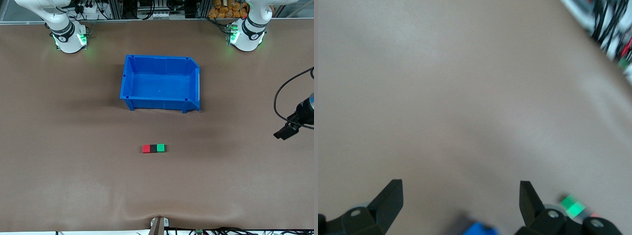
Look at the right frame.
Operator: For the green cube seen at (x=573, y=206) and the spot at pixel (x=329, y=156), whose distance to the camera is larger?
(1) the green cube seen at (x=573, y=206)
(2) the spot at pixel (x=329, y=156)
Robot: 1
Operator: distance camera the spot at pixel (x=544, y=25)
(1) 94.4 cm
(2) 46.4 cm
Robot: 2
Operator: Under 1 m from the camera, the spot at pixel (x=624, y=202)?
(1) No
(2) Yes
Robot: 2
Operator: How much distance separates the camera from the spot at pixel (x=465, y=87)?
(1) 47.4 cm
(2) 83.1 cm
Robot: 1
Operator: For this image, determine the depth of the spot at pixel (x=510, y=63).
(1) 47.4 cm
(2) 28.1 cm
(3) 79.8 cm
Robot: 1
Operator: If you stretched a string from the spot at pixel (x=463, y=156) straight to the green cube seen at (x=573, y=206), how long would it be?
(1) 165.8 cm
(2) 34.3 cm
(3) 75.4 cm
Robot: 2
